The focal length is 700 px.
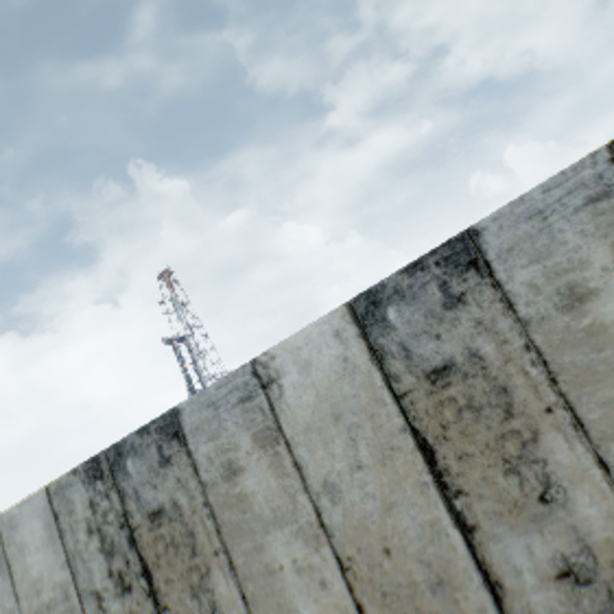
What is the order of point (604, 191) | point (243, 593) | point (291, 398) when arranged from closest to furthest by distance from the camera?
1. point (604, 191)
2. point (291, 398)
3. point (243, 593)

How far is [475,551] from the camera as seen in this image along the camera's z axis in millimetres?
5803

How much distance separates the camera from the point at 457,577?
591 centimetres

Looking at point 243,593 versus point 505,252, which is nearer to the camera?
point 505,252

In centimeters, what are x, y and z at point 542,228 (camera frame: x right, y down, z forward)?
(171, -61, 516)

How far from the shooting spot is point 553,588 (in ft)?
18.0

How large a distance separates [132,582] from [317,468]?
9.56 ft

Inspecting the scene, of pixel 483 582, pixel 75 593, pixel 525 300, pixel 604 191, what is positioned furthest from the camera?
pixel 75 593

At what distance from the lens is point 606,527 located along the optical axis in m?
5.23

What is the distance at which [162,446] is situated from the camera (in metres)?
7.63

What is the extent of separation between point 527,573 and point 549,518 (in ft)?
1.50

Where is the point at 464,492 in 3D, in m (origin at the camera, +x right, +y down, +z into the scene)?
(1.19, 1.36, 5.79)

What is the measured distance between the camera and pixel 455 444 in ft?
19.0

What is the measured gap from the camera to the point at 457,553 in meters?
5.89

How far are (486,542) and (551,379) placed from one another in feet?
4.53

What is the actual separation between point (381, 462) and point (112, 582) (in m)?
3.85

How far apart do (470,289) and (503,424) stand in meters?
1.02

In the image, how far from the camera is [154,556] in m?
7.85

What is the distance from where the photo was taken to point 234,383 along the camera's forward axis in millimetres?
6986

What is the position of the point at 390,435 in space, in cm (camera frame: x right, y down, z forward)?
(67, 100, 609)

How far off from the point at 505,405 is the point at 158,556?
423cm

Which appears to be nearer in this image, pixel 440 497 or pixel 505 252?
pixel 505 252

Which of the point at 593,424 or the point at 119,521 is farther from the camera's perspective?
the point at 119,521
